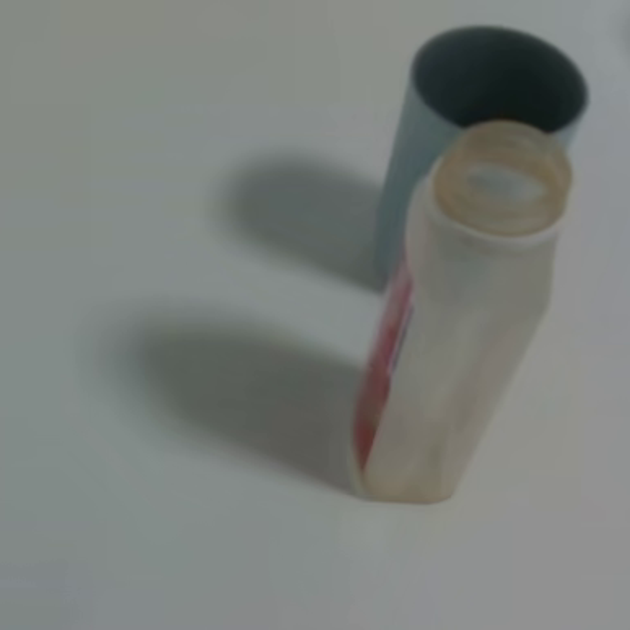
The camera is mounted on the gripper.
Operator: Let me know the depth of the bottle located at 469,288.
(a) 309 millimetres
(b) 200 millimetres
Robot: (a) 309 millimetres
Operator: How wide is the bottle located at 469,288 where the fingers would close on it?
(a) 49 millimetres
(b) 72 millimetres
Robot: (a) 49 millimetres
